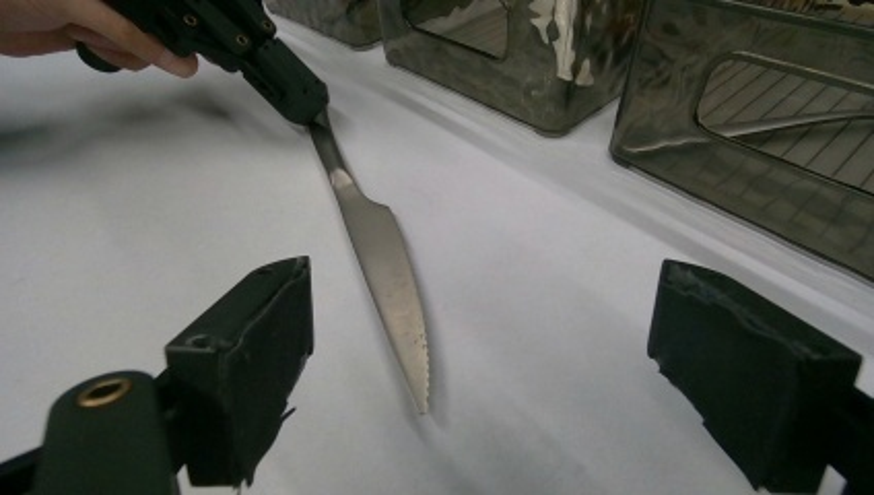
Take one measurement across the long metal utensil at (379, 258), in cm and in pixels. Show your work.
Real span ≈ 1.8 cm
Opposite edges: (362, 265), (405, 249)
Span in the image = sqrt((405 - 362)^2 + (265 - 249)^2) = 46 px
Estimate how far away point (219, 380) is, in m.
0.061
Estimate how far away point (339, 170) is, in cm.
22.3
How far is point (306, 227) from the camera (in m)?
0.201
